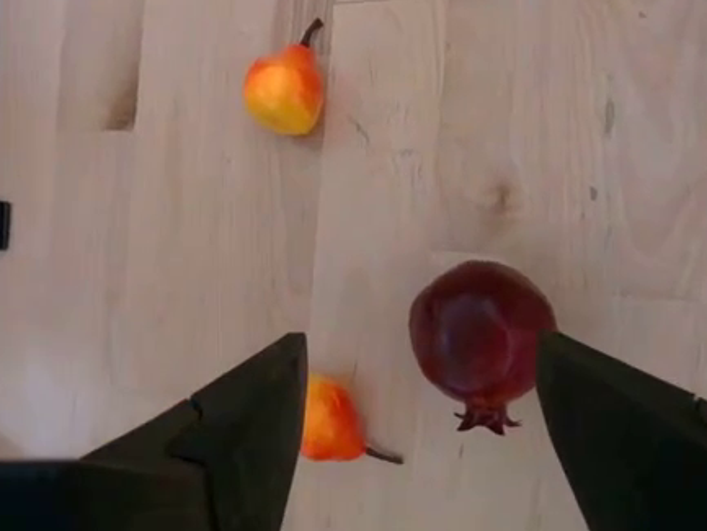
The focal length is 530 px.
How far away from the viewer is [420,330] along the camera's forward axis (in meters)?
0.167

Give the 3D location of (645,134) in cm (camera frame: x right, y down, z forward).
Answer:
(10.1, -4.5, 17.8)

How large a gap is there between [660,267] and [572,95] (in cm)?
6.8

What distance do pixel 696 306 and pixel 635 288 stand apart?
0.019 metres

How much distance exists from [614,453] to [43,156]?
0.280m

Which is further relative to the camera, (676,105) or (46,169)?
(46,169)

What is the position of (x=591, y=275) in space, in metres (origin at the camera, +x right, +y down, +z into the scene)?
(0.084, 0.004, 0.183)

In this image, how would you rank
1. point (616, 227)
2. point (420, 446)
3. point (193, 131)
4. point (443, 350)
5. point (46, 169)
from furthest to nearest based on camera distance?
point (46, 169) → point (193, 131) → point (420, 446) → point (616, 227) → point (443, 350)

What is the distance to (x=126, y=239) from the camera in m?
0.246

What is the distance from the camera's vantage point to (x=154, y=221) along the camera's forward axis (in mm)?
241

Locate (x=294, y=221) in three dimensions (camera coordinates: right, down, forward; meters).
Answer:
(-0.024, -0.018, 0.219)

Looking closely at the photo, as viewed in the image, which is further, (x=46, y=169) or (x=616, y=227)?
(x=46, y=169)

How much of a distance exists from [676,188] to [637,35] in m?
0.055

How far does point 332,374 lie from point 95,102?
0.172 meters

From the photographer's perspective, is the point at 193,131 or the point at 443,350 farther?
the point at 193,131

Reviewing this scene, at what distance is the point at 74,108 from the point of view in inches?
10.12

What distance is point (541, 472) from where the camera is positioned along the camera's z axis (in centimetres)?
18.7

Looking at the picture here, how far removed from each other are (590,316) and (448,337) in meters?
0.060

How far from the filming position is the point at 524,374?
0.154 metres

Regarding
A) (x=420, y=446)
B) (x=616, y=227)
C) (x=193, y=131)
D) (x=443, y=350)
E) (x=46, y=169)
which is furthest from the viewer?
(x=46, y=169)

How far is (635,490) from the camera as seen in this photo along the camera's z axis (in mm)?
71

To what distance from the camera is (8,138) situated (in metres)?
0.270

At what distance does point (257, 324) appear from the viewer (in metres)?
0.224
